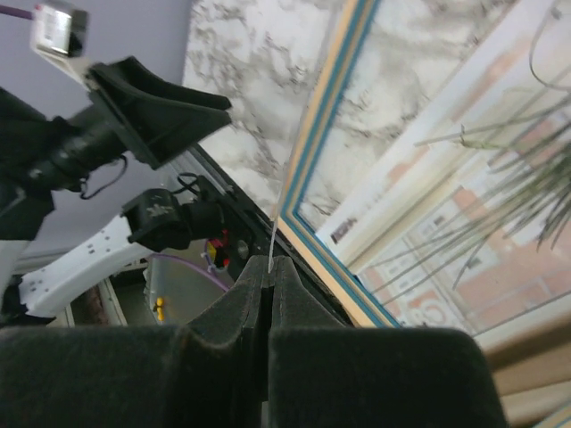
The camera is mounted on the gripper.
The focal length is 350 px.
Question: What's the depth to point (363,186)?
(1) 23.3 in
(2) 39.7 in
(3) 13.7 in
Answer: 3

Question: Which of these is closer to the viewer: point (182,160) or point (550,360)?
(1) point (550,360)
(2) point (182,160)
Answer: 1

Question: how far away is point (180,294) from the camera in this shot
(1) 64.5 in
(2) 15.5 in
(3) 31.6 in
Answer: 3

Question: distance from camera to point (479,317)?
(1) 4.8 in
(2) 10.7 in
Answer: 2

